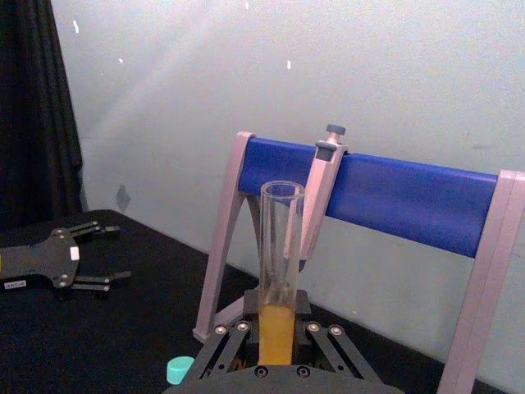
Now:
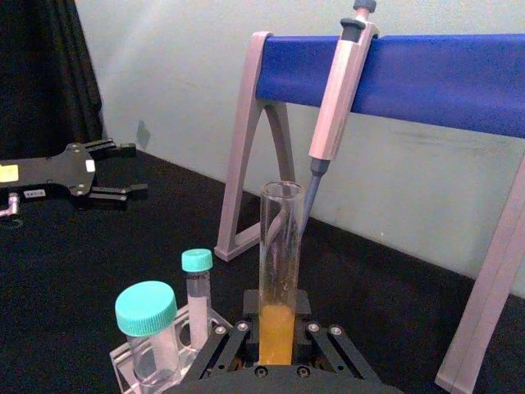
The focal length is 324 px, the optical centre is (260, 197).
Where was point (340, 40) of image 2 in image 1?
[316, 158]
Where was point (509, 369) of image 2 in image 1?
out of view
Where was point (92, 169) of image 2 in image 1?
[76, 257]
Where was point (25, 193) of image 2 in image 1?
[6, 284]
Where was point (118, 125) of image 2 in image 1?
[97, 187]
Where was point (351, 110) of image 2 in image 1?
[325, 214]
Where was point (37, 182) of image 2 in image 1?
[19, 273]
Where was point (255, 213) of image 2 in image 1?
[233, 288]
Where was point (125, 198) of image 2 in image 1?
[108, 288]
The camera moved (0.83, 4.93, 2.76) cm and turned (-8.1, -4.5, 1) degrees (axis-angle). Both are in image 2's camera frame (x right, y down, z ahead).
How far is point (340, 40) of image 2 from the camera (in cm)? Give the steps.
In image 1: (316, 158)
Lens distortion: small
With the camera's turn undone = (316, 158) rotated by (8.1, 4.5, -1) degrees = (344, 108)
Disparity in y = 108 - 40 = 68 px
Pixels from centre = 108 - 197 = -89 px
Depth = (focal length * move down - pixels from centre * move ahead) / disparity = (324 * 4.93 - (-89) * 2.76) / 68 = (1597.32 - (-245.64)) / 68 = 1842.96 / 68 = 27.1 cm
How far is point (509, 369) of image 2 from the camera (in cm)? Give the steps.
In image 1: out of view, so can't triangulate
Estimated depth ≈ 28.2 cm
